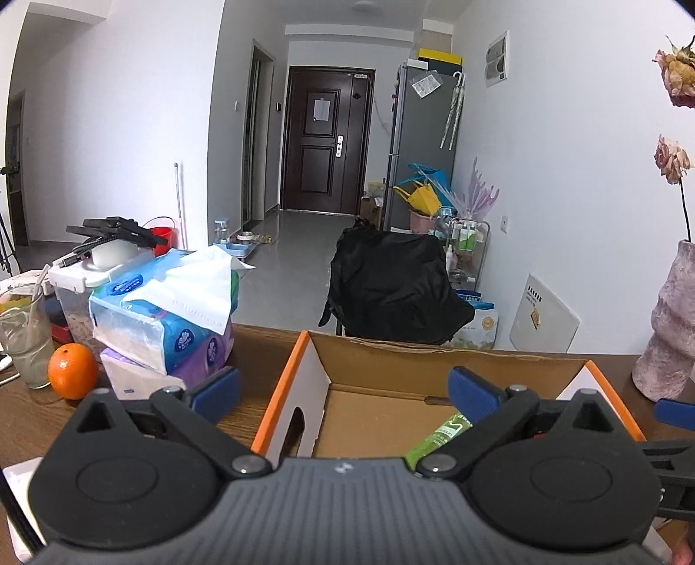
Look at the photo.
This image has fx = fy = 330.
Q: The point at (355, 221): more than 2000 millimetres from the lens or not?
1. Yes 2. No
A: 1. Yes
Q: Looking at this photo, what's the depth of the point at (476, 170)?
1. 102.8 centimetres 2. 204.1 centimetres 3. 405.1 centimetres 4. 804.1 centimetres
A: 2. 204.1 centimetres
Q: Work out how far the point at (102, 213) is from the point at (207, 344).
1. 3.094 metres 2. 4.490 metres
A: 1. 3.094 metres
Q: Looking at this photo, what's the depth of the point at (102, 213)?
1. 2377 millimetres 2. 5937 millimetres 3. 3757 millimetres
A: 1. 2377 millimetres
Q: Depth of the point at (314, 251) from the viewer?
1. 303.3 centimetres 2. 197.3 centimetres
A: 1. 303.3 centimetres
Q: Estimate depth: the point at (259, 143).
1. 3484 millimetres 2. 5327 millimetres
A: 1. 3484 millimetres
